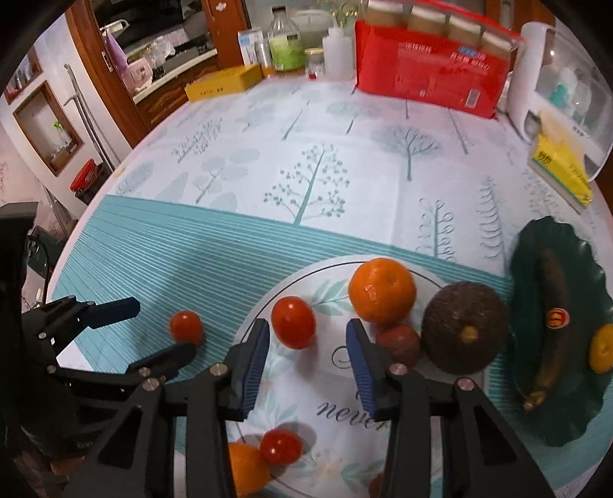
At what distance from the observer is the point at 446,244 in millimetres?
180

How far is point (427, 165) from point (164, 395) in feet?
0.980

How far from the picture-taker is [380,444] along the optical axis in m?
0.118

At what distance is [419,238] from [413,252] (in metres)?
0.016

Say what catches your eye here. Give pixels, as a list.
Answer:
- white plate (268, 303)

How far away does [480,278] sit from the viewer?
16.1 centimetres

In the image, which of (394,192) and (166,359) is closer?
(166,359)

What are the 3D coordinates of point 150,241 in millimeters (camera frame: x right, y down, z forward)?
(-181, -25, 225)

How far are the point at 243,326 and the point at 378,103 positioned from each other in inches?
15.07

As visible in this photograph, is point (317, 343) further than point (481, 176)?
No

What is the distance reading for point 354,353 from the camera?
0.105 m

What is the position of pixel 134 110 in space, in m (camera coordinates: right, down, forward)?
(-0.874, -0.771, 0.745)

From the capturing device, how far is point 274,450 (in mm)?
108

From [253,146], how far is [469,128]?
342mm

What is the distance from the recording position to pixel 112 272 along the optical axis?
0.702ft

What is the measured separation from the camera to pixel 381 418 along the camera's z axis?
65 mm

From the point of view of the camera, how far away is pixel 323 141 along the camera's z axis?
264 mm

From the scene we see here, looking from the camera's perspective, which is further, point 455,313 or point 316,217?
point 316,217
